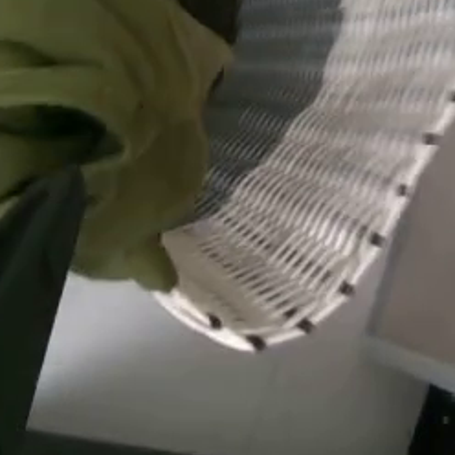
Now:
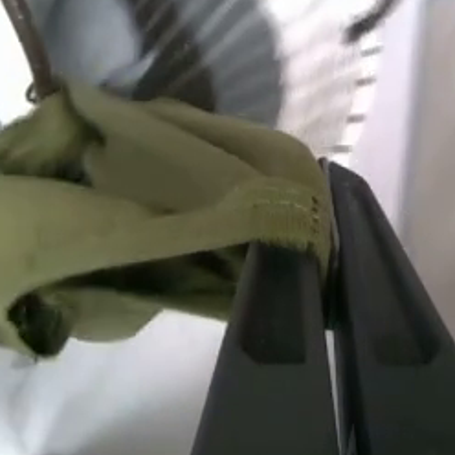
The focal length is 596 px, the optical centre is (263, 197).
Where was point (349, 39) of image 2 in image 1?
out of view
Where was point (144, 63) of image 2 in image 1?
out of view
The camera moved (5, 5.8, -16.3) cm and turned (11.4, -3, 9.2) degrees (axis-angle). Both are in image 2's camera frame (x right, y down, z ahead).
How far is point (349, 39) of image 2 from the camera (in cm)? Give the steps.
In image 1: out of view, so can't triangulate
Depth ≈ 54.3 cm
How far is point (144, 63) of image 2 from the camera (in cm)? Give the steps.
In image 1: out of view, so can't triangulate
Depth ≈ 83.5 cm
